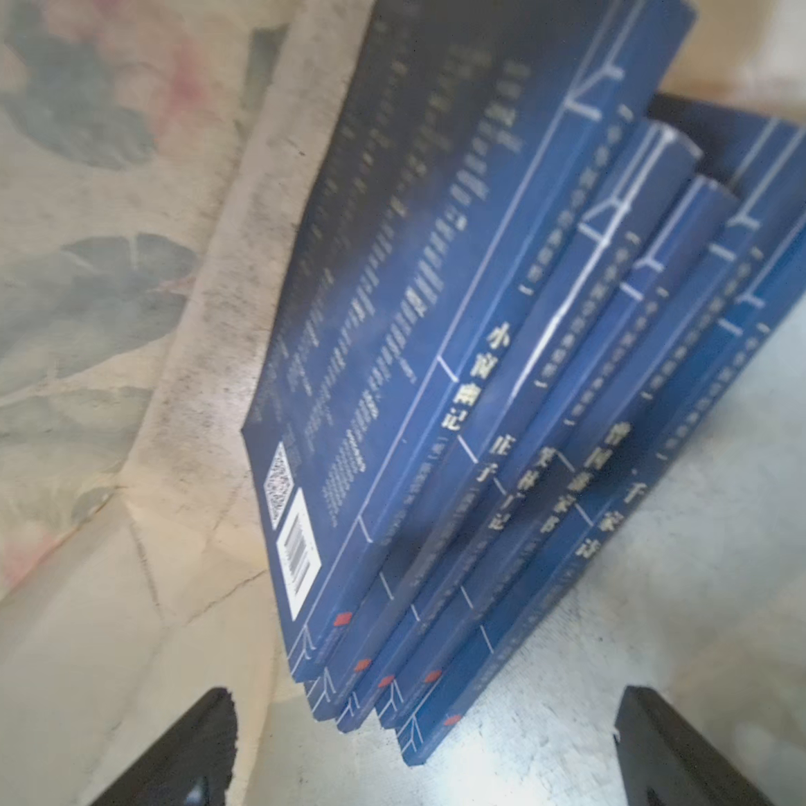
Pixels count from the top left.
Which side should I shove the blue book at 579,532 from, left or right, so it slides out of the frame across the more distant side edge?
1. right
2. left

1. right

What sign is the navy book at 657,160's horizontal offset from centre if rightward counts as positive, negative or positive?
1. positive
2. negative

1. positive

For the longest reach from an image edge to the navy book at 657,160, should the arm enter from the right or left edge?
1. left
2. right

1. left

Would turning the camera left swing it away from or toward the blue book at 579,532?
1. away from
2. toward

1. away from

Would the blue book at 579,532 need a longer hook than the navy book at 657,160 to pull it in to the camera?
1. no
2. yes

2. yes

